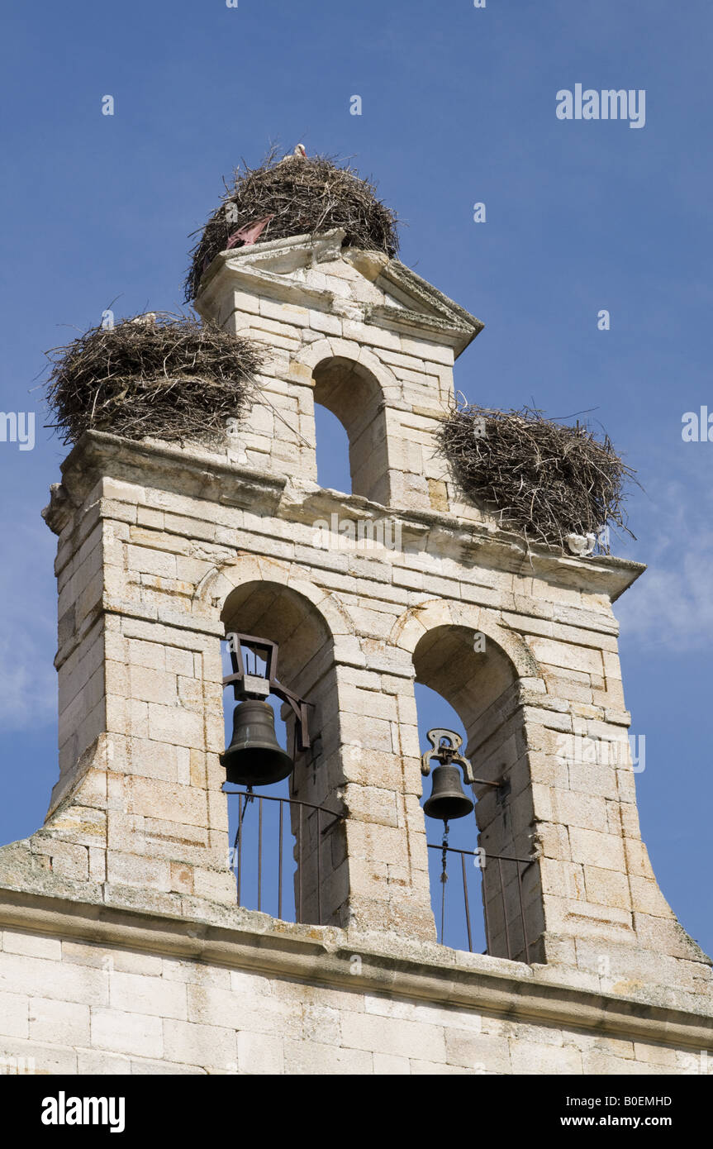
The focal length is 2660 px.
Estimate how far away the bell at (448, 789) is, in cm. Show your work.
Edge pixels: (446, 764), (446, 820)
Actual span ≈ 32.8 cm
Span in the image = 820 - 764 = 56 px
Distance = focal length * actual span / span in the image = 2660 * 32.8 / 56 = 1558.0 cm
